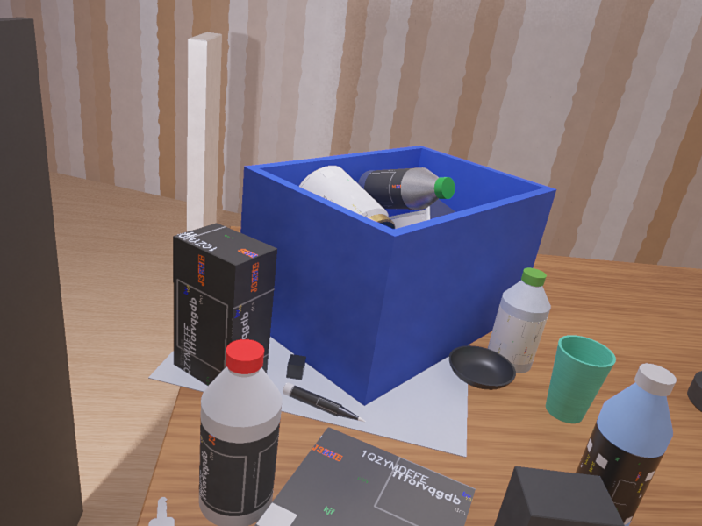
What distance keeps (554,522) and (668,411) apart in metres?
0.15

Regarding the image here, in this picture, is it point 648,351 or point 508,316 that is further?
point 648,351

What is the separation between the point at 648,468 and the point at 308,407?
0.35 meters

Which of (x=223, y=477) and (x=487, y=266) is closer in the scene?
(x=223, y=477)

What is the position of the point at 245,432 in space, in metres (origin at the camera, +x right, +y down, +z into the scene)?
(-0.084, 0.136, 0.440)

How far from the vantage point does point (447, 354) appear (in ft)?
2.53

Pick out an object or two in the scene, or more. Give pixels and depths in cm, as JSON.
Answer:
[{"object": "bowl", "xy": [482, 367], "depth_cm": 75.5}, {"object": "box", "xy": [219, 297], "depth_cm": 59.0}, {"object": "cup", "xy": [576, 377], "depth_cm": 64.5}, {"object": "bottle", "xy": [631, 438], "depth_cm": 48.6}]

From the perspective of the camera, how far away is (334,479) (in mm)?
536

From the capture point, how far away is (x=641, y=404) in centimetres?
48.6

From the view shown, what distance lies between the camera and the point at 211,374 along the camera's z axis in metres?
0.64

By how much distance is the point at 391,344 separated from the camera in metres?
0.65

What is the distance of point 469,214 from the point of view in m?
0.66

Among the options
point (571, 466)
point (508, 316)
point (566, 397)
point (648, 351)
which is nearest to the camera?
point (571, 466)

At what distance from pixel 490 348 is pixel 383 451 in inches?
10.64

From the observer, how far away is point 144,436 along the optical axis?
1.68m

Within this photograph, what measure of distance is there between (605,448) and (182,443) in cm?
41.2

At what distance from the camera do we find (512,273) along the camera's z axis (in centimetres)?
82.7

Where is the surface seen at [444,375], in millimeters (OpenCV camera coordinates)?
(124, 150, 733)
